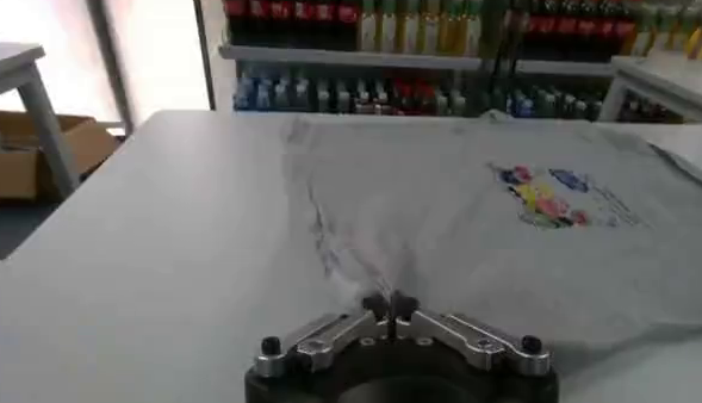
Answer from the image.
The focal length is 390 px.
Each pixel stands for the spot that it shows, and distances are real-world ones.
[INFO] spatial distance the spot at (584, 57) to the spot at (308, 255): 1.46 m
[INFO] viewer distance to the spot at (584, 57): 1.39 m
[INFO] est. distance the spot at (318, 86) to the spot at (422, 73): 0.42 m
